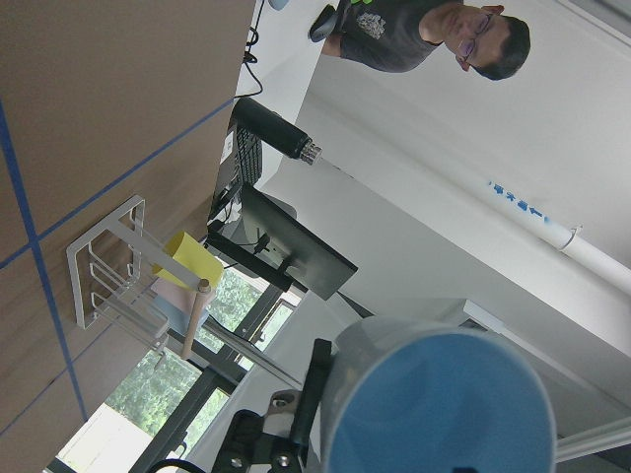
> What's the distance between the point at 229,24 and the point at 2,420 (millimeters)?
The distance is about 692 millimeters.
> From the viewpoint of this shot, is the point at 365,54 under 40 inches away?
no
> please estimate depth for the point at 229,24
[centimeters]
The point at 229,24 sits about 61.7 centimeters away.
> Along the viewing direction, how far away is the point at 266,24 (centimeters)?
The depth is 96.1 centimeters.
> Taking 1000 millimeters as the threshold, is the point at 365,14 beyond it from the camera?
yes
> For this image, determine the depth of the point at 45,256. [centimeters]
It's roughly 55.7 centimeters from the lens.
